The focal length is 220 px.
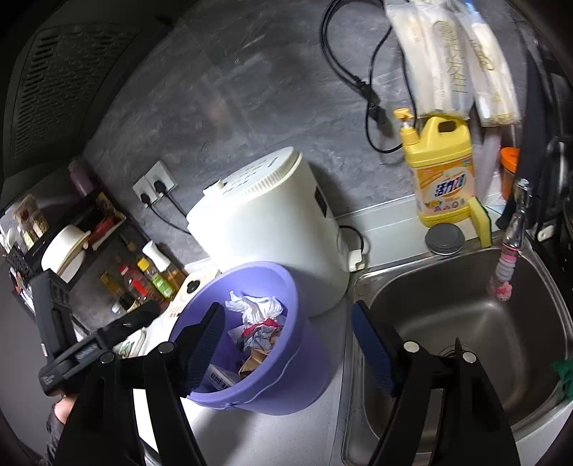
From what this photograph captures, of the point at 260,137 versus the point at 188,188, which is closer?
the point at 260,137

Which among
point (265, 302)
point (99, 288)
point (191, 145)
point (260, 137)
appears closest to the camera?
point (265, 302)

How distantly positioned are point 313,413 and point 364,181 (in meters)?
0.44

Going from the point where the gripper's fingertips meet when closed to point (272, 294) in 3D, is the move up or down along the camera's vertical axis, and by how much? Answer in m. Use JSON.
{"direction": "down", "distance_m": 0.033}

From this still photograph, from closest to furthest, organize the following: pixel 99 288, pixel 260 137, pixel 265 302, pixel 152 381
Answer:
1. pixel 152 381
2. pixel 265 302
3. pixel 260 137
4. pixel 99 288

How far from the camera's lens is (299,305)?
0.665 feet

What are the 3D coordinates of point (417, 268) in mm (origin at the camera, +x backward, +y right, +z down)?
(-345, 237, 41)

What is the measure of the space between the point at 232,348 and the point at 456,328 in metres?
0.45

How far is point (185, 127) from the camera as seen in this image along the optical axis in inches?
16.73

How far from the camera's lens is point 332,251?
0.35 meters

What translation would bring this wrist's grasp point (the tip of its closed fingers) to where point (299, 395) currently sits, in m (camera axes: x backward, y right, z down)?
(-0.090, 0.014, 0.144)

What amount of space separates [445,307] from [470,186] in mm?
255

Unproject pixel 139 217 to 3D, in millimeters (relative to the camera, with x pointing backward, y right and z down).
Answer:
(-641, -514, -97)

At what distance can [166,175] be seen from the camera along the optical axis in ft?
1.66

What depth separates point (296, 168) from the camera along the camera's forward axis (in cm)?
28.4

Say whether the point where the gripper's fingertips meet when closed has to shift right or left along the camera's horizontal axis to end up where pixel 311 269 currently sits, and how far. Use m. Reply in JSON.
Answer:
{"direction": "right", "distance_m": 0.036}

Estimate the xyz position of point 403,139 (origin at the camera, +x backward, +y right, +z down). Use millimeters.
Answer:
(-312, 205, -185)

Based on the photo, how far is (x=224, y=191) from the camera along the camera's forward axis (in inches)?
12.68

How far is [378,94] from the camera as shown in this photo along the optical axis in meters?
0.31

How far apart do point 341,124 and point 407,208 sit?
23.5 cm

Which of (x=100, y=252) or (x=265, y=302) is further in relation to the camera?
(x=100, y=252)

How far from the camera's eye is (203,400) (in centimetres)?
15.7

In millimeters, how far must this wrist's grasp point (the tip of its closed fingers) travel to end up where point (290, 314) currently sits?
72

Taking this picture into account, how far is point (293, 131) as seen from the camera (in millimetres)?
401

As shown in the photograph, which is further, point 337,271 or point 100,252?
point 100,252

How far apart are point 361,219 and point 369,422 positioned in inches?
16.22

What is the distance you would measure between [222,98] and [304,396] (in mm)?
543
